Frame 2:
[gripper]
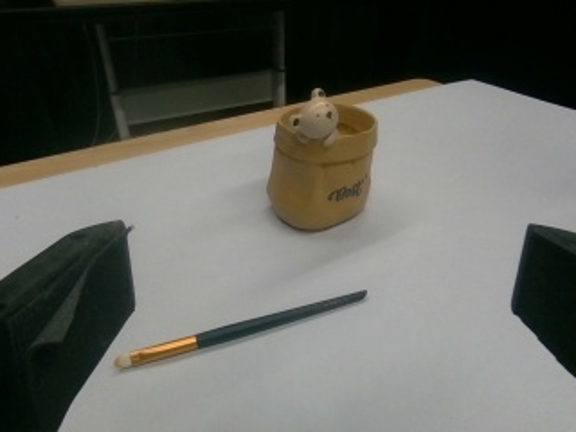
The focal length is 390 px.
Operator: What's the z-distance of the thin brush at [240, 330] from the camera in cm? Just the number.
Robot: 22.4
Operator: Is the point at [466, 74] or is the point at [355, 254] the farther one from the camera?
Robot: point at [466, 74]
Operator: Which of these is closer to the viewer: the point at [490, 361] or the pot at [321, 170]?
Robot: point at [490, 361]
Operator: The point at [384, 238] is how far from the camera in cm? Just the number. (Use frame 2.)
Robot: 30.3
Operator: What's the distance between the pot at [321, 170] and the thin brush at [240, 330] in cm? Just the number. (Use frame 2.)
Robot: 12.2
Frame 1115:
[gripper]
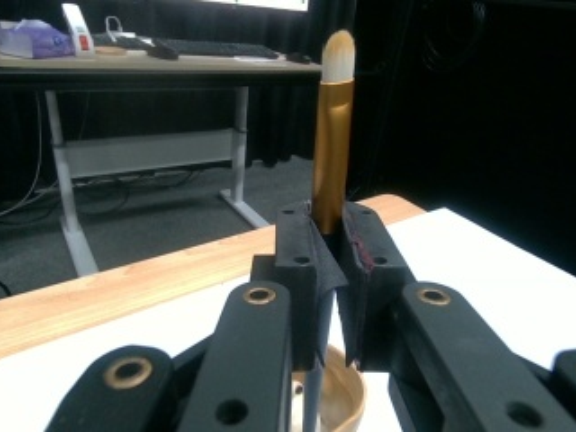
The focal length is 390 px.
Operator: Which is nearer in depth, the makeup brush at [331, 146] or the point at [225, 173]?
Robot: makeup brush at [331, 146]
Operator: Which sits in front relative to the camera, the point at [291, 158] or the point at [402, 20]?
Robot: point at [402, 20]
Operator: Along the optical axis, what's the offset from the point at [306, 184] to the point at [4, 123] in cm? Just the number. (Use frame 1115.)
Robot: -87.9
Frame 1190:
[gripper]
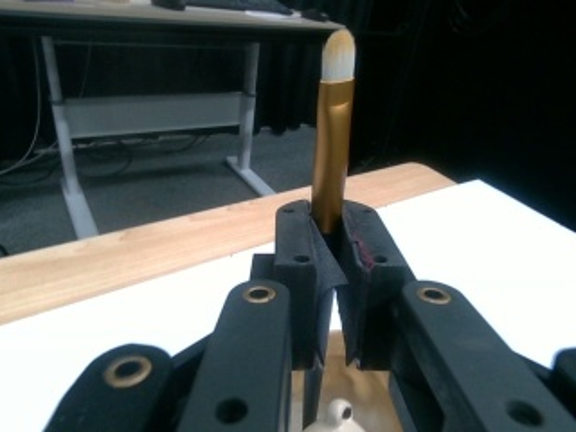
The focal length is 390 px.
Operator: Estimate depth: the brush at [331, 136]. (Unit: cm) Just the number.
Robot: 9.3
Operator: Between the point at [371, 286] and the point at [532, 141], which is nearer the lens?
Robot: point at [371, 286]
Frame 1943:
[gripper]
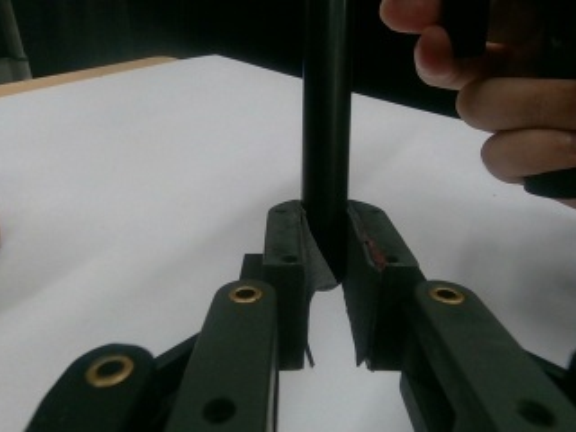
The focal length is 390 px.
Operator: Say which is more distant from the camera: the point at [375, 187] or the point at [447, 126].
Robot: point at [447, 126]
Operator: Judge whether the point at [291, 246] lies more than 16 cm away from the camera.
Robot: nope
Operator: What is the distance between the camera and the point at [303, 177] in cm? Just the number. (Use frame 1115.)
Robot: 249.1
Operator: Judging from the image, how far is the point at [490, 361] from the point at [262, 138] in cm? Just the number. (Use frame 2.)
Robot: 32.8
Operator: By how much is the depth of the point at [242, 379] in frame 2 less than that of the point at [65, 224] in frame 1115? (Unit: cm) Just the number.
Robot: 140.9
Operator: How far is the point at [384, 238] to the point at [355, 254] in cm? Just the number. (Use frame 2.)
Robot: 3.2
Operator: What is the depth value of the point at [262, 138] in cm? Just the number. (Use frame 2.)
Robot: 45.6
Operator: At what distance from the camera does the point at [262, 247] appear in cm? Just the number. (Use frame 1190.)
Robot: 36.5
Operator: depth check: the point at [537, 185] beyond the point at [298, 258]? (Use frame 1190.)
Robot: yep
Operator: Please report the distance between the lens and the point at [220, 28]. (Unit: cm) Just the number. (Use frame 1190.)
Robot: 97.9
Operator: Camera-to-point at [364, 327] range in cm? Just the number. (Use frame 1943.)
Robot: 8.2
